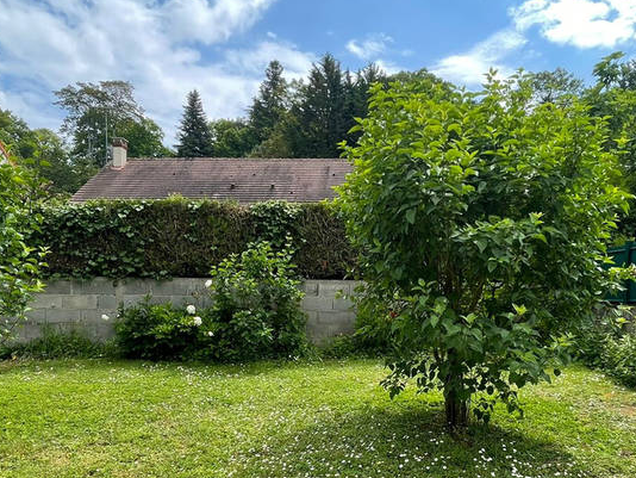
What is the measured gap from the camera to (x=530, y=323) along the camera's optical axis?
2.90m

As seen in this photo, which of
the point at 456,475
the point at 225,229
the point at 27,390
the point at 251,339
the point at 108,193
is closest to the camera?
the point at 456,475

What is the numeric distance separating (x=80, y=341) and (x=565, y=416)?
264 inches

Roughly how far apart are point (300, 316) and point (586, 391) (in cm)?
402

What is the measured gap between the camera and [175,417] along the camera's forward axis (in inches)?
154

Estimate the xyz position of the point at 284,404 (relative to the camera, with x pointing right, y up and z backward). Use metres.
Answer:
(-0.33, -1.68, -4.30)

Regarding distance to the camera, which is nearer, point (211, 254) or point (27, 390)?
point (27, 390)

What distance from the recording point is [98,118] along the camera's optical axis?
38.4 meters

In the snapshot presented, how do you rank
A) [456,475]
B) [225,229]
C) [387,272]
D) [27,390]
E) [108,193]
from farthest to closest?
[108,193] > [225,229] > [27,390] > [387,272] > [456,475]

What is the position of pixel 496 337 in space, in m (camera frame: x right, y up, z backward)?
(1.14, -0.65, -2.73)

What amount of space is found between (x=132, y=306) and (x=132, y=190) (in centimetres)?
1228

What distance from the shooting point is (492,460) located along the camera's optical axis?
282 cm

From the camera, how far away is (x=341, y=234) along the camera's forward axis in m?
7.57

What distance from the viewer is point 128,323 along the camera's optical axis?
6688mm

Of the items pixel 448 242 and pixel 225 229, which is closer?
pixel 448 242

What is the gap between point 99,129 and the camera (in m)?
38.5

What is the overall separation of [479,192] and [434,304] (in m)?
0.86

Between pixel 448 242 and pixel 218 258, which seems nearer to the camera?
pixel 448 242

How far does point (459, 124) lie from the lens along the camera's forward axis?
323cm

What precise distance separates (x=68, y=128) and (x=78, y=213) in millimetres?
35967

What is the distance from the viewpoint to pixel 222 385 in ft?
16.6

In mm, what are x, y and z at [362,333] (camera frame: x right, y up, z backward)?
(393, -840, -3758)

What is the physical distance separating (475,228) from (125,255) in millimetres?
6017
